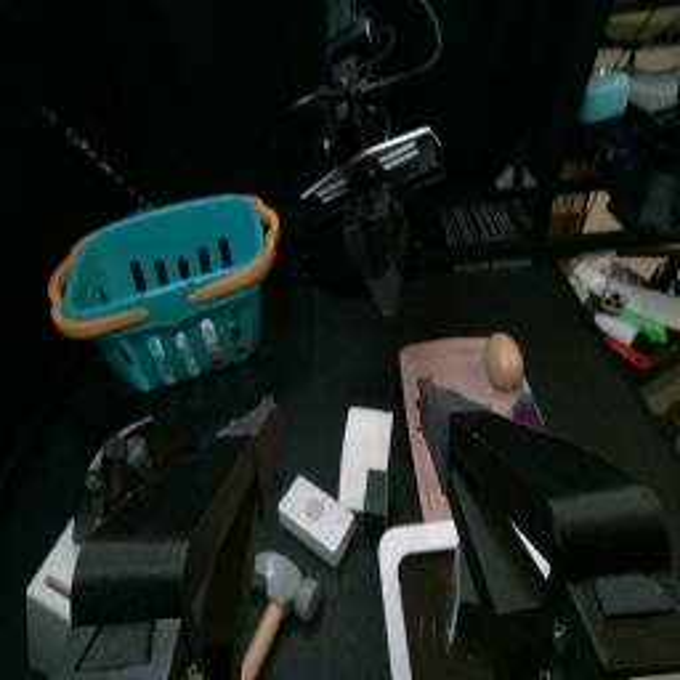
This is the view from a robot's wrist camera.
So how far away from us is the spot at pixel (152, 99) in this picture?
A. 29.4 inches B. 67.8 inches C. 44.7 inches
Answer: A. 29.4 inches
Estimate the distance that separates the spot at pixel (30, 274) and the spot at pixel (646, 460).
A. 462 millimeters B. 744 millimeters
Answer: B. 744 millimeters
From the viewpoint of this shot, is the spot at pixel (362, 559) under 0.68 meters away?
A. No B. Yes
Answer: B. Yes
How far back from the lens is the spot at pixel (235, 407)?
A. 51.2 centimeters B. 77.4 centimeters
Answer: A. 51.2 centimeters
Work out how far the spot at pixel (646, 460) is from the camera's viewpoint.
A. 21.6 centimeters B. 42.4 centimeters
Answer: B. 42.4 centimeters
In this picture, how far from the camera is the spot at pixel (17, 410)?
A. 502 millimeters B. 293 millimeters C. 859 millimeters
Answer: A. 502 millimeters
